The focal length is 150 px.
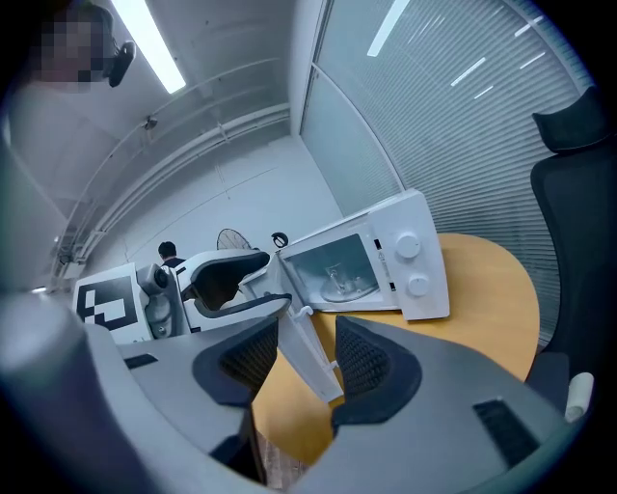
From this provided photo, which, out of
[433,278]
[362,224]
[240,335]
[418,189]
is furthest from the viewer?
[418,189]

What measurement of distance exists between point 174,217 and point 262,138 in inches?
76.00

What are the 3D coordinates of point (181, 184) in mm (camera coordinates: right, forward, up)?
(-2040, 1886, 954)

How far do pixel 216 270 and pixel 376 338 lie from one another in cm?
16.5

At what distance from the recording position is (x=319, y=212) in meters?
2.014

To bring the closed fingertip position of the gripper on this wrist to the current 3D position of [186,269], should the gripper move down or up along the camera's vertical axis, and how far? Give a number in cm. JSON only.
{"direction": "up", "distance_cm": 2.3}

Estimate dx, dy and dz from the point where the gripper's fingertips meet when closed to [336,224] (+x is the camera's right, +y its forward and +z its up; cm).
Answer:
(7.7, 21.2, 9.4)

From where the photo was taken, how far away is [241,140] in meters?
2.000

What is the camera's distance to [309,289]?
541 millimetres

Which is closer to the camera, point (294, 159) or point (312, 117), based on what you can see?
point (312, 117)

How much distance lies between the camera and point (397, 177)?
82.5cm

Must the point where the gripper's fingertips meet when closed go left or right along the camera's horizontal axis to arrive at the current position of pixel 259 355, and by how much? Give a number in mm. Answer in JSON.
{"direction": "left", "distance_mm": 22}

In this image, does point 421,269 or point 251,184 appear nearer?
point 421,269

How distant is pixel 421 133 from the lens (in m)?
0.529

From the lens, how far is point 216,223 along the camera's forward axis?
1945 mm

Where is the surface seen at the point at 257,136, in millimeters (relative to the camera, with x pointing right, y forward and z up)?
(-779, 2026, 1741)

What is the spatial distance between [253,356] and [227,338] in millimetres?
21

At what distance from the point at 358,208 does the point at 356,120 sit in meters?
0.842

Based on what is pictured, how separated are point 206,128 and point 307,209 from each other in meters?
2.088

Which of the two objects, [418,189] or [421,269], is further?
[418,189]

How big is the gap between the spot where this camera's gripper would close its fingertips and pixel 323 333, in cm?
31.9

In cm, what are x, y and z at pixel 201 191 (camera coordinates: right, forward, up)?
(-161.3, 193.2, 79.6)

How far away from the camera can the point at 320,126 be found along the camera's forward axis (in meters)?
1.307

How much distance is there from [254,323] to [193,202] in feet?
8.536

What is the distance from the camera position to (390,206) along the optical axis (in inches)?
7.92

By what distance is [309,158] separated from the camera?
1904 mm

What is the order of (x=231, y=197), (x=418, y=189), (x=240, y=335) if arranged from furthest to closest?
(x=231, y=197) > (x=418, y=189) > (x=240, y=335)
